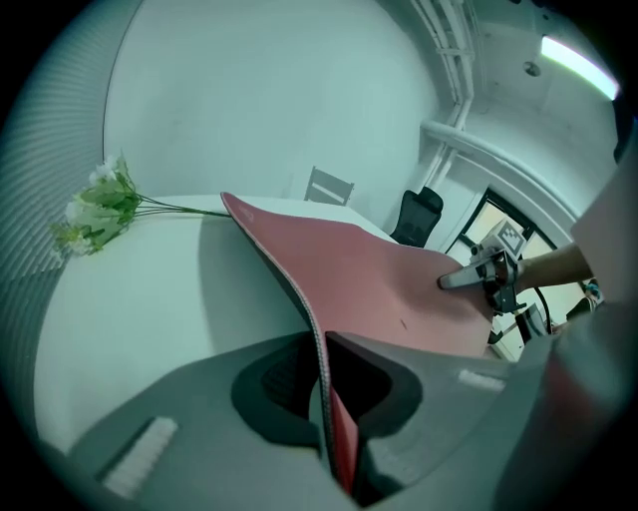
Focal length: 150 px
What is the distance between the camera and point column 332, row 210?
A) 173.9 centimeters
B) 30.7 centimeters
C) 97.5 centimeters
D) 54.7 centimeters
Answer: D) 54.7 centimeters
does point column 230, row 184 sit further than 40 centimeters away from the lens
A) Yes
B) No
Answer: A) Yes
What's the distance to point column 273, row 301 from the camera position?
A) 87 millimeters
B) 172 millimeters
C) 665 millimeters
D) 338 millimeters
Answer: B) 172 millimeters
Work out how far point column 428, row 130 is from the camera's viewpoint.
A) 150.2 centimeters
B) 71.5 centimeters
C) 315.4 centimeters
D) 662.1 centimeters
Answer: A) 150.2 centimeters
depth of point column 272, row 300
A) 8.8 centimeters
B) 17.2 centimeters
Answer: B) 17.2 centimeters
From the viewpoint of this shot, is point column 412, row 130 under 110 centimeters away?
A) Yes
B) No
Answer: B) No
